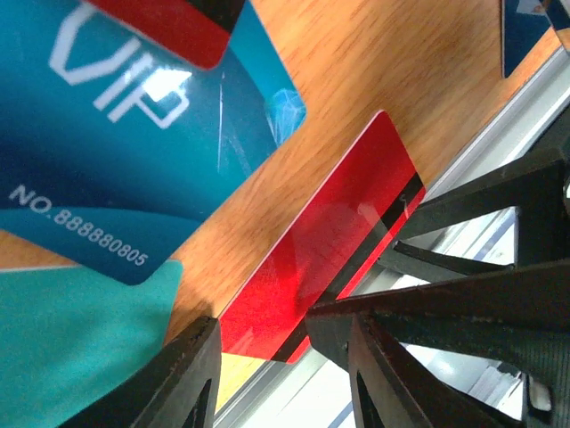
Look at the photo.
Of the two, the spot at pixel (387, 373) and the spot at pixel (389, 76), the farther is the spot at pixel (389, 76).
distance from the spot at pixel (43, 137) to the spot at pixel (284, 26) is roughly 4.6 cm
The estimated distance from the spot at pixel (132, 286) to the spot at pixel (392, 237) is 10.1 cm.
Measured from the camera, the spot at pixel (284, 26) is 6.7 cm away.
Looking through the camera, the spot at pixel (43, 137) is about 5.0 cm away.
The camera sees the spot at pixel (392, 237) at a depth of 13.9 cm.
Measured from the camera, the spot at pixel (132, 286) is 7.3 cm away.
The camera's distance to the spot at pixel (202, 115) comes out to 6.3 cm.
